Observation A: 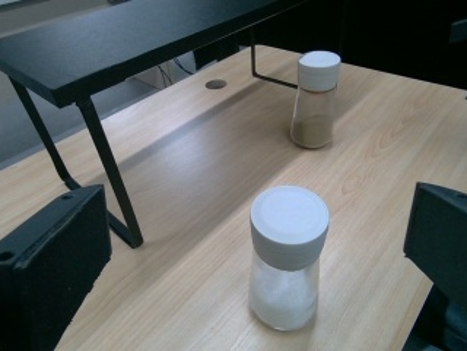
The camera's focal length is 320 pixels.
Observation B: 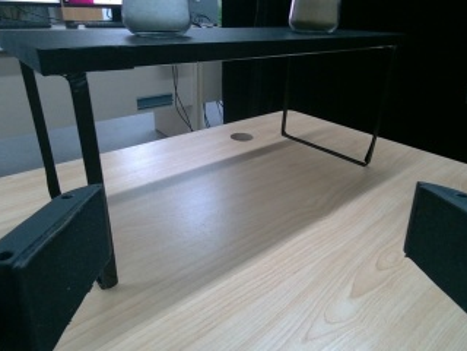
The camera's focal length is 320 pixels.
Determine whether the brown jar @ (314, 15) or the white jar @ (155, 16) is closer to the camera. It looks like the white jar is nearer.
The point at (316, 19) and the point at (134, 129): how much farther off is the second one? About 2046 mm further away.
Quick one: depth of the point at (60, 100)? The depth is 1482 mm.
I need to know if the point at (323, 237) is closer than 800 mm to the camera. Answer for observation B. yes
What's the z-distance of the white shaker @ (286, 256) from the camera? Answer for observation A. The white shaker @ (286, 256) sits about 265 mm away.
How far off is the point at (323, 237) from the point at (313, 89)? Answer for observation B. Just about 1192 mm.
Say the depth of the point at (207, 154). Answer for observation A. It's 578 mm away.
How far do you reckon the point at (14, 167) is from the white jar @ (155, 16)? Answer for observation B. About 2002 mm apart.
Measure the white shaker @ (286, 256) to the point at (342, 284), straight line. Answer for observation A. ~143 mm
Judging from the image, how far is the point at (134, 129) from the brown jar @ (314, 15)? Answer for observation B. The distance is about 2248 mm.
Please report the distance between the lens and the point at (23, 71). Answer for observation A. Maybe 305 mm.
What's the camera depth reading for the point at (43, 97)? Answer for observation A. Somewhere near 288 mm.
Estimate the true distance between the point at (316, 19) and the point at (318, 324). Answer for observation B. ~410 mm
